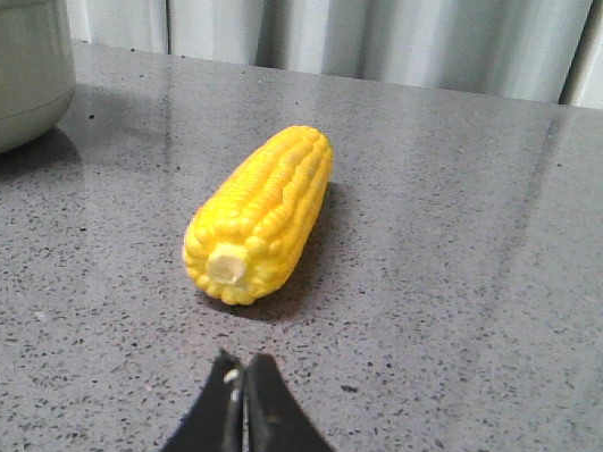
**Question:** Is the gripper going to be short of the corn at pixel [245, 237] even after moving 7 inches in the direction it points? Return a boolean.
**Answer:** False

